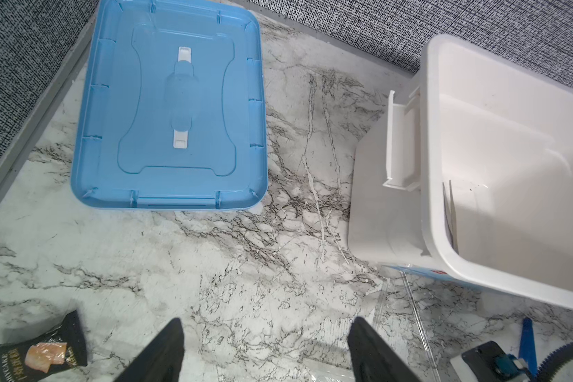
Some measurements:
In the direction the gripper is pointing, how far off is the dark snack packet (inches)? Number only.
3.0
If the hand keeps moving straight where it points, how far until the fingertips are level with the blue lid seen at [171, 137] (inches)? Number only.
10.6
Lateral shift needed to align the end effector with the blue lid (inches)? Number only. Positive means right.
-5.1
Compute the lateral displacement of the dark snack packet from the center of the fingertips. Answer in inches. Number only. Use signs: + is right.
-9.1
